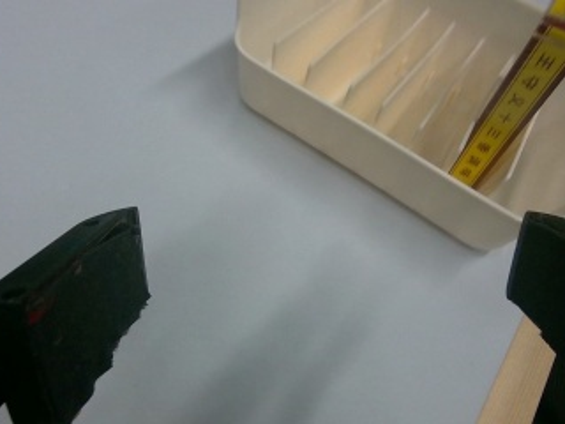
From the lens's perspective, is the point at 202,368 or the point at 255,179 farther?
the point at 255,179

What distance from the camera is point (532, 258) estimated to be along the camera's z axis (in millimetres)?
82

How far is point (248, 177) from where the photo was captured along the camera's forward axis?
0.258 m

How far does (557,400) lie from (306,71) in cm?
27.5

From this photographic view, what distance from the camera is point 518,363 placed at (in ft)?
0.707

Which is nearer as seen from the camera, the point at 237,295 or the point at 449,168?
the point at 237,295

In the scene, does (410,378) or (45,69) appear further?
(45,69)

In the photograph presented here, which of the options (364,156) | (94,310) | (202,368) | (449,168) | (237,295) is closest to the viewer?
(94,310)

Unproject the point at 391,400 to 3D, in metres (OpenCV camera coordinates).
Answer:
(0.056, 0.097, 0.194)

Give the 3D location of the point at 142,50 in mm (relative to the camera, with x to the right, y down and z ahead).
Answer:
(-114, -131, 313)

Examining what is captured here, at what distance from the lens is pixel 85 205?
0.229 m

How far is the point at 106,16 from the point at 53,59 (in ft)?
0.220

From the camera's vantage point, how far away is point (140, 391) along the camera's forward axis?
0.594ft

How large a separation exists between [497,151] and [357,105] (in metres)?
0.110

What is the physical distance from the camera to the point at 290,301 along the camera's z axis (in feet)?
0.708

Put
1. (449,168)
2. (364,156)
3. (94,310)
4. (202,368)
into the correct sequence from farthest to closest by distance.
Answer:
(449,168)
(364,156)
(202,368)
(94,310)

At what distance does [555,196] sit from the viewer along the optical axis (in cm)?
22.9

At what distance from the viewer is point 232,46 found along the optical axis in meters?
0.332

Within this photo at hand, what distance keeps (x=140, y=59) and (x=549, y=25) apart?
0.899ft

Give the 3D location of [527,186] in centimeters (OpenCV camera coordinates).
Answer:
(17.3, -1.8, 26.5)

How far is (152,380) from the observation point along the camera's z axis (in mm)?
184

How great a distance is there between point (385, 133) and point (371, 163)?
0.064 metres

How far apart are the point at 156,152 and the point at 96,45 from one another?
12.4 cm
